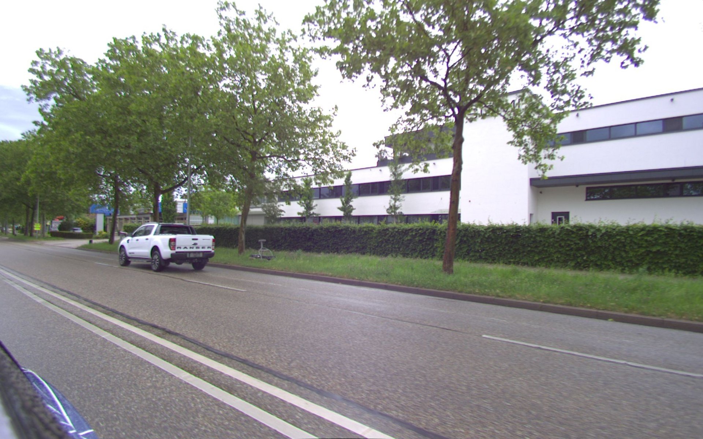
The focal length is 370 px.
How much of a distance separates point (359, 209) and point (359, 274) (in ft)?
87.8

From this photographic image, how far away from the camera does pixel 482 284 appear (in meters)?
9.59

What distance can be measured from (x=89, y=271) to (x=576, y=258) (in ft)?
57.6

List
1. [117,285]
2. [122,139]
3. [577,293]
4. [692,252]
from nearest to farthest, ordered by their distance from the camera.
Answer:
[577,293]
[117,285]
[692,252]
[122,139]

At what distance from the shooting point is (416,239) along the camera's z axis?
1698 cm

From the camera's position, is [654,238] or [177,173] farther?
[177,173]

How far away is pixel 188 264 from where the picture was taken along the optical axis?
12541mm

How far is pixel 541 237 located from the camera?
1359cm

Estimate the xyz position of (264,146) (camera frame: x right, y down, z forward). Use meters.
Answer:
(-4.58, -3.88, 20.41)

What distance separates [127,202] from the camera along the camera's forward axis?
35258mm

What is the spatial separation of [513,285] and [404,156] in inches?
1077

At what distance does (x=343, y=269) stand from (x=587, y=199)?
21019 millimetres

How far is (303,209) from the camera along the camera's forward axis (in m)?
44.3

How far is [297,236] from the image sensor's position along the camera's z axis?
22.3m

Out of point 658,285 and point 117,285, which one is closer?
point 658,285

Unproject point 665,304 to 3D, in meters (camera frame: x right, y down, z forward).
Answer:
(6.25, 1.65, 7.14)

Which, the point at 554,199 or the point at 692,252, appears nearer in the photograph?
the point at 692,252

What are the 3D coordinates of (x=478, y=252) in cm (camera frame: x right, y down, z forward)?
(546, 140, 1512)

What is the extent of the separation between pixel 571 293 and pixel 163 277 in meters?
11.9

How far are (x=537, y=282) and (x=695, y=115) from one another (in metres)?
21.2

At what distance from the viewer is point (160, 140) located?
2061cm

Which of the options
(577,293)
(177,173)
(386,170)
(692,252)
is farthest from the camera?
(386,170)

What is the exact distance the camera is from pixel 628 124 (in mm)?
23654
